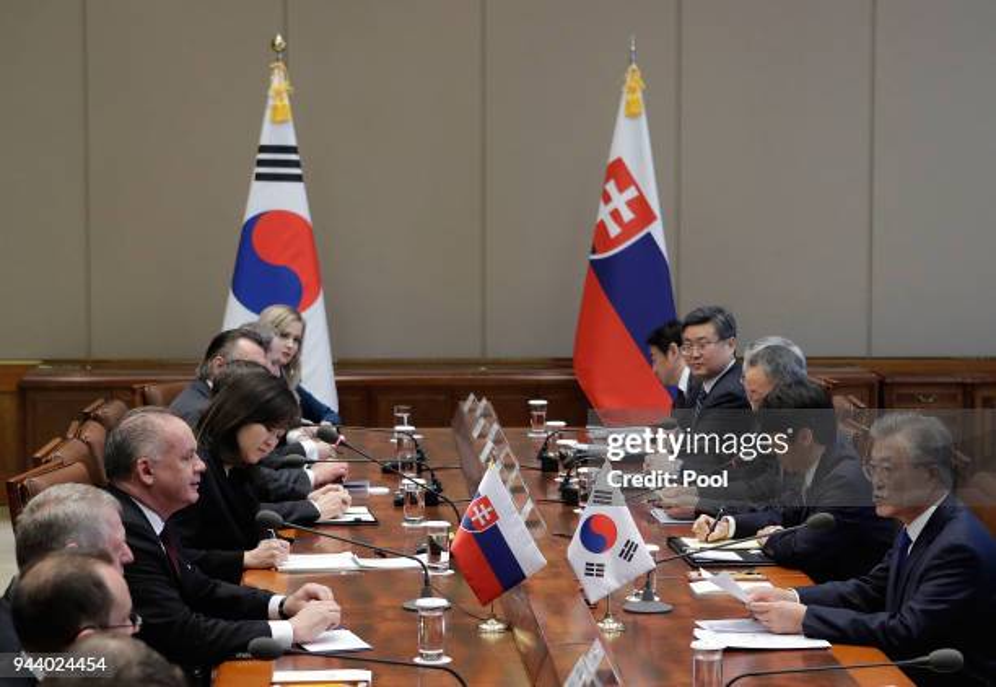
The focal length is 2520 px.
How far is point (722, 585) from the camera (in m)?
5.822
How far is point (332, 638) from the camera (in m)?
5.654
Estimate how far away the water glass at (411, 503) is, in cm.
790.6
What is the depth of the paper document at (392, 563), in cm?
696.5
